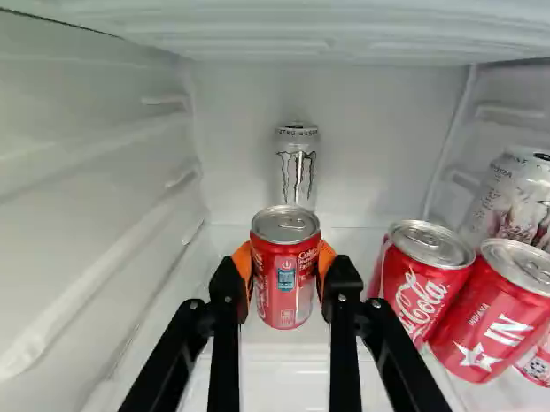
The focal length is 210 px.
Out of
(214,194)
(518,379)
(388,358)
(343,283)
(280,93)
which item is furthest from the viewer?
(214,194)

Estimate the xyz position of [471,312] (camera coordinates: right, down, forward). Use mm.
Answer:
(133, 72, 134)

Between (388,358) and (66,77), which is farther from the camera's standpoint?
(66,77)

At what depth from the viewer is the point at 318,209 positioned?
1.148 feet

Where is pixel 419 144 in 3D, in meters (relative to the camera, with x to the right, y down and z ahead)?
(0.210, -0.089, 0.300)

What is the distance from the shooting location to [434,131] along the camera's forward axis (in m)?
0.291

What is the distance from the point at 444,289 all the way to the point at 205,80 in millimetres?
330

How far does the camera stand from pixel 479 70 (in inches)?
9.81

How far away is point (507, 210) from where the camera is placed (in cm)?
16.2

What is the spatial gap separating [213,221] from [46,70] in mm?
270

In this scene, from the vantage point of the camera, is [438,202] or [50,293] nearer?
[50,293]

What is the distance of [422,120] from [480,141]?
0.240ft

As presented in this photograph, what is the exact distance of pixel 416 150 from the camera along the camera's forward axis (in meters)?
0.304

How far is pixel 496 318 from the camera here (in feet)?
0.401

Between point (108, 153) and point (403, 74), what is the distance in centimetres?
33.2

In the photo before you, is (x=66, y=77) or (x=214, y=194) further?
(x=214, y=194)

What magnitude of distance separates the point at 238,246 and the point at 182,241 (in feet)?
0.303

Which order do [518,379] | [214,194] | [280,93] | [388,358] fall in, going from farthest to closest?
1. [214,194]
2. [280,93]
3. [518,379]
4. [388,358]

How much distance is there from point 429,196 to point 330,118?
205mm

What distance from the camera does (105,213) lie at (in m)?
0.164

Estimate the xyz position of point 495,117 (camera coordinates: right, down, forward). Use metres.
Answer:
(0.261, -0.106, 0.237)

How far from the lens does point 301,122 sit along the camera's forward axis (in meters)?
0.296

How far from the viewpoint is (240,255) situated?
0.486ft
